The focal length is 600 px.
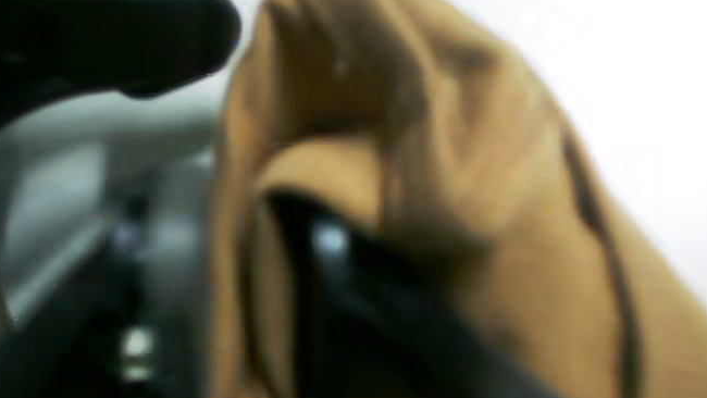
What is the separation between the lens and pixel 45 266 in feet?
0.69

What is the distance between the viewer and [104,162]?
0.21 meters

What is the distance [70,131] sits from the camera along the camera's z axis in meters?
0.22

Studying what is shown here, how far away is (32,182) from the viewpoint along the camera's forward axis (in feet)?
0.73

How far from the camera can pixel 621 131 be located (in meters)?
0.18

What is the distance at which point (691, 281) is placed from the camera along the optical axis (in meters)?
0.17

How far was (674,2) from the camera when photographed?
186mm

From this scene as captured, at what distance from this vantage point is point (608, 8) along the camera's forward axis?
0.19 m
